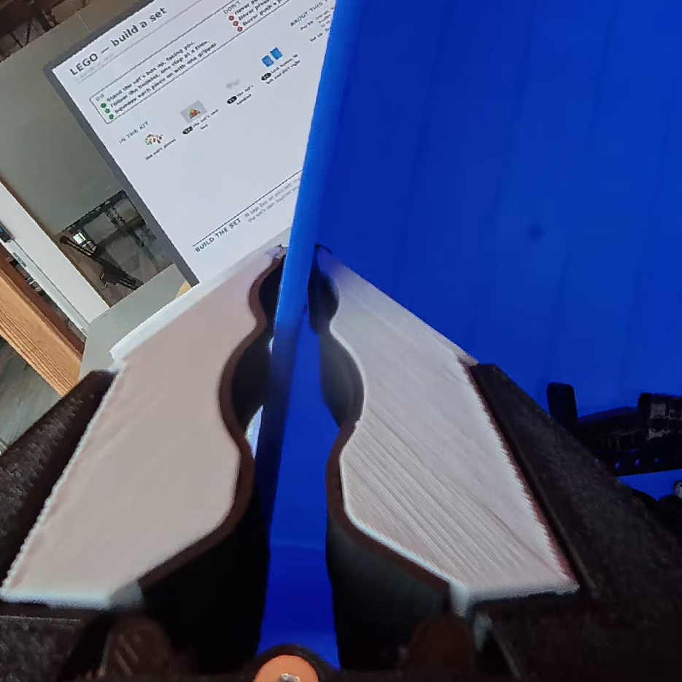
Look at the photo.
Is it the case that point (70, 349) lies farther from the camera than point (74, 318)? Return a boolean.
false
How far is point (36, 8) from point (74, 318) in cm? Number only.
181.4
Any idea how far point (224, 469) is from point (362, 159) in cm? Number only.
14.7
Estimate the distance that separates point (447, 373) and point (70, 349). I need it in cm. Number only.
259.4
